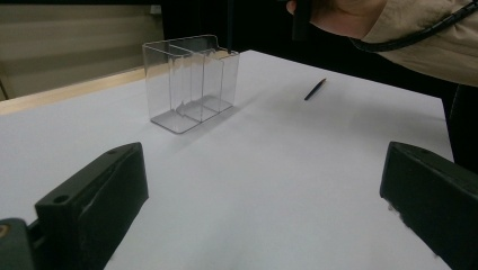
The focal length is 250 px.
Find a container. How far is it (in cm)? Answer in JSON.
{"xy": [192, 79], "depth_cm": 29.2}
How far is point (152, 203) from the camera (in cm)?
21.7
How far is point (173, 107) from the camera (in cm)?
30.2
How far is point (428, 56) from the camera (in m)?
0.32
